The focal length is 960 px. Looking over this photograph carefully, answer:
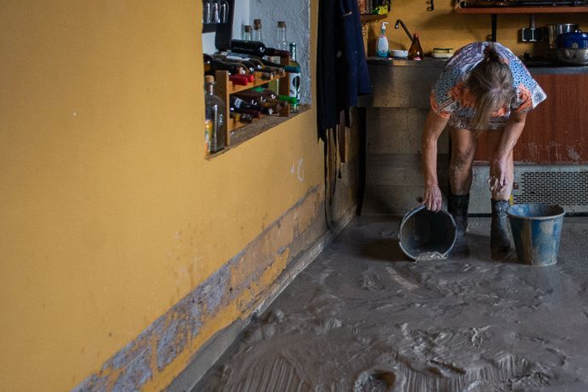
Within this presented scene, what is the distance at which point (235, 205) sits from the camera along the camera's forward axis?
337cm

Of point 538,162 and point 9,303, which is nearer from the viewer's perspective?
point 9,303

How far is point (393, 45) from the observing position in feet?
20.1

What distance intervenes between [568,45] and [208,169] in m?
3.02

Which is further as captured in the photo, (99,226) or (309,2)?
(309,2)

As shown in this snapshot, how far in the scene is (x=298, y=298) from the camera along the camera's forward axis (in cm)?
376

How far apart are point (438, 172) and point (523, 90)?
1415 mm

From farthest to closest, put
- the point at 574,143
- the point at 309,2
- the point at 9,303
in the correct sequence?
the point at 574,143
the point at 309,2
the point at 9,303

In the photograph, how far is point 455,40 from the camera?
6.07 meters

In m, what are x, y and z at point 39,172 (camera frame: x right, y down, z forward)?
(-0.52, -0.05, 2.01)

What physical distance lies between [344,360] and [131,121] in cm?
104

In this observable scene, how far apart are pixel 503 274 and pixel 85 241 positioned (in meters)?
2.30

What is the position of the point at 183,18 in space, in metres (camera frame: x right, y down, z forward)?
(-0.33, -0.53, 2.91)

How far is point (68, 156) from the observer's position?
2.14 m

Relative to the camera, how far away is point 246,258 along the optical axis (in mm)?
3482

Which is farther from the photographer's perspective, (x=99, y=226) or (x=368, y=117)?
(x=368, y=117)

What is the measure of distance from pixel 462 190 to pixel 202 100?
6.97 feet

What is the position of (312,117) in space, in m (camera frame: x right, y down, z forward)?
(0.09, -0.38, 4.59)

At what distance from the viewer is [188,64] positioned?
2.96m

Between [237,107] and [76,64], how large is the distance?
4.90 feet

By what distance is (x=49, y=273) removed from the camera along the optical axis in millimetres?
2070

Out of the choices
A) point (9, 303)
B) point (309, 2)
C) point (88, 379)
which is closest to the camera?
point (9, 303)

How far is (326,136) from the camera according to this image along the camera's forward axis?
4.80 metres
